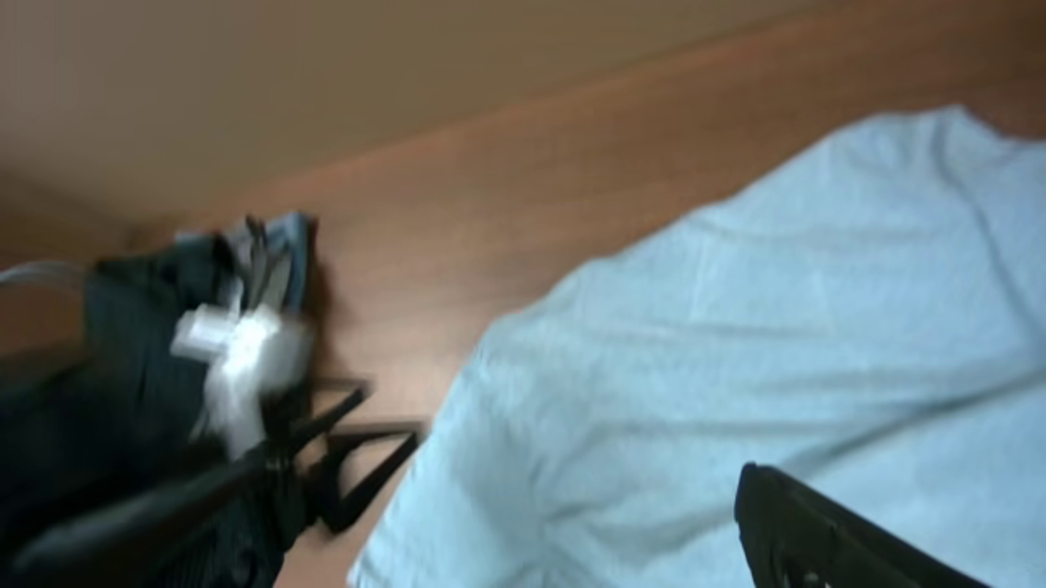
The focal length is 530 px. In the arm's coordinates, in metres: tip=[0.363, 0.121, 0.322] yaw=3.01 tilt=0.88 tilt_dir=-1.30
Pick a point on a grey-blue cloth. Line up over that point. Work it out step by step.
Grey-blue cloth: at (804, 337)
Where the gripper would land: (719, 489)
Error right in the picture ~ 0.071 m
Error up in the picture ~ 0.103 m
Picture right, in the arm's axes = (cos(yaw), sin(yaw)) = (cos(3.01), sin(3.01)) = (-0.991, 0.131)
Picture up, in the arm's axes = (-sin(yaw), cos(yaw)) = (-0.131, -0.991)
Move = error right * picture right + error up * picture up = 0.071 * (-0.991, 0.131) + 0.103 * (-0.131, -0.991) = (-0.084, -0.093) m
Target = tip + move = (0.363, 0.121) + (-0.084, -0.093) = (0.279, 0.028) m
Length of the move = sqrt((-0.084)**2 + (-0.093)**2) = 0.125 m
Lined up before moving (within 0.02 m)? 0.125 >= 0.02, so no
